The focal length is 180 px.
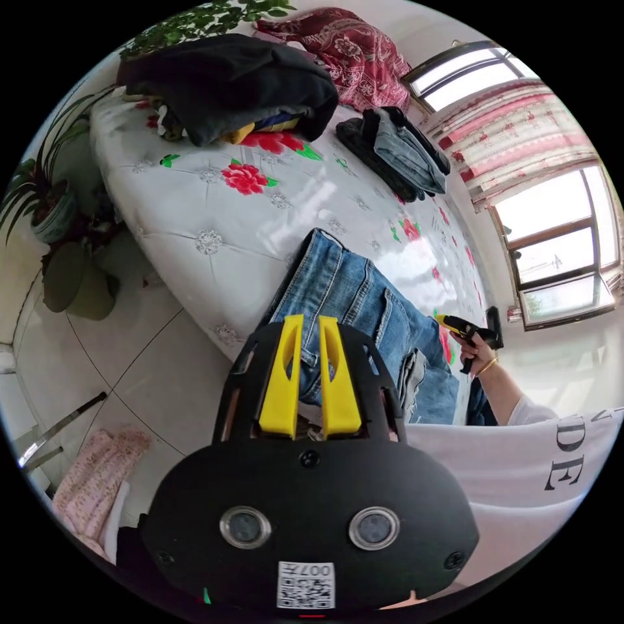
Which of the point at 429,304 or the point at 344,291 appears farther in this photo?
the point at 429,304

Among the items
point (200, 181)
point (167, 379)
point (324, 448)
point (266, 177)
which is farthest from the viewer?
point (167, 379)

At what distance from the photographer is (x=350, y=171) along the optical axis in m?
0.502

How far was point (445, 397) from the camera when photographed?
0.437 meters

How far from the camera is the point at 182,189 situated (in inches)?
8.72

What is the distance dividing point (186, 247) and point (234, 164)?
0.230m

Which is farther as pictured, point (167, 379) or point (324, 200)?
point (167, 379)

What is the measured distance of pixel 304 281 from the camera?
26.7 cm

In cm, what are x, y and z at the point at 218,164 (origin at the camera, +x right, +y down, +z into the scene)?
(-19.9, -31.6, 26.6)

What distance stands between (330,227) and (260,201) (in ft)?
0.556

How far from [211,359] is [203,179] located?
1116 millimetres

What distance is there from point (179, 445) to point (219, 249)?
4.490ft

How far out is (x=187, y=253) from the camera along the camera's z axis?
0.750 ft

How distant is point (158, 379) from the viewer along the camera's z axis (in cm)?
87.7

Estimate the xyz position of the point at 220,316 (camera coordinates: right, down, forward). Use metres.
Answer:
(-0.144, -0.002, 0.258)

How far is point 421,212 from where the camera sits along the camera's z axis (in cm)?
81.7

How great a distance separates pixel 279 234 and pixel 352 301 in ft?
0.601

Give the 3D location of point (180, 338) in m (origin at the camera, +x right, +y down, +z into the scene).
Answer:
(-0.886, 0.138, 1.005)

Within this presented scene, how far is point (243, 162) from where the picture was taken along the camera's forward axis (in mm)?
299

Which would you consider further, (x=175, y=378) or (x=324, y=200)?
(x=175, y=378)

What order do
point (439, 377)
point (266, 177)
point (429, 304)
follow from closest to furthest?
point (266, 177) < point (439, 377) < point (429, 304)

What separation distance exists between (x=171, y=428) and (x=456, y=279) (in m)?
2.104

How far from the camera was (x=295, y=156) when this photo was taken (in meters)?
0.381
